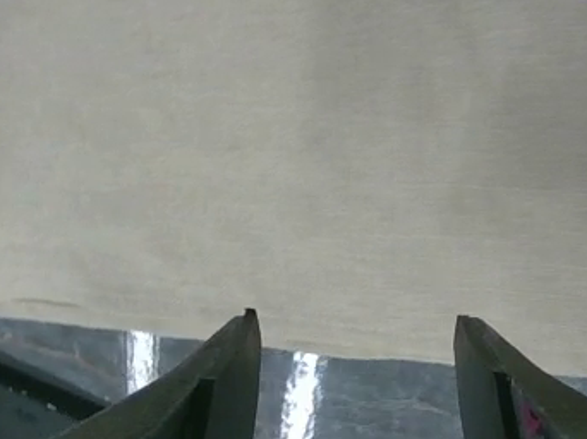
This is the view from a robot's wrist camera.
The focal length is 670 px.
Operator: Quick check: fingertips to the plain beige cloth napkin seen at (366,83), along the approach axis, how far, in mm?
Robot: 83 mm forward.
